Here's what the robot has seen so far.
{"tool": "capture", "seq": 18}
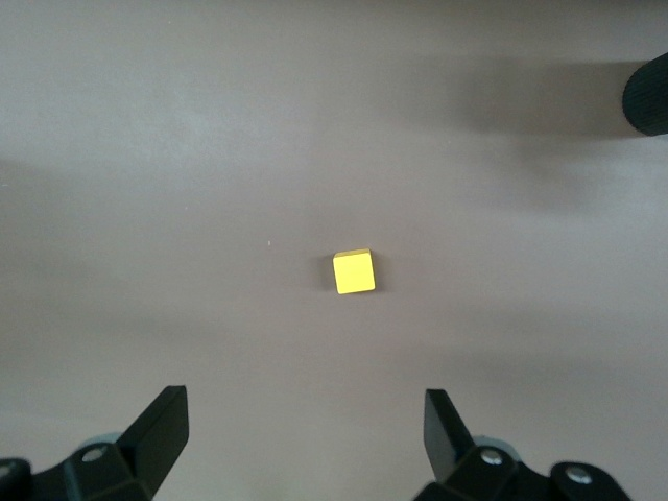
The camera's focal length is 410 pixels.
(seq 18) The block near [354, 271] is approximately 2.1 inches in width.
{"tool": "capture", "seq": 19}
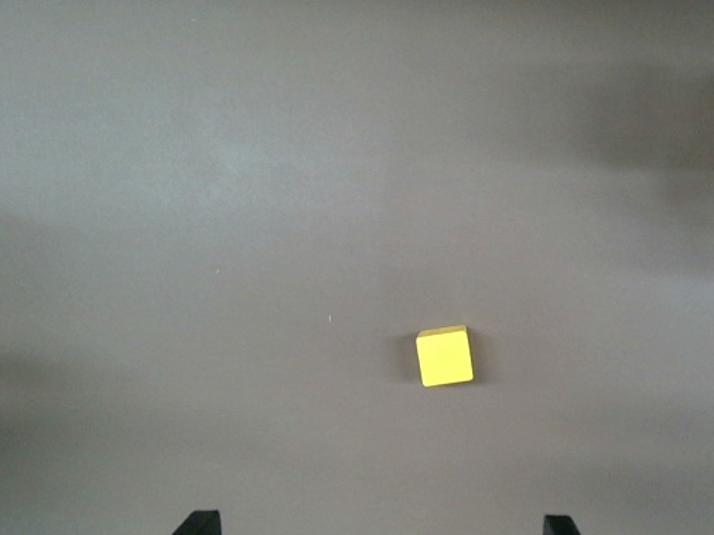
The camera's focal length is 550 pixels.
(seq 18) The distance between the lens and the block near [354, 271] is 20.9 inches.
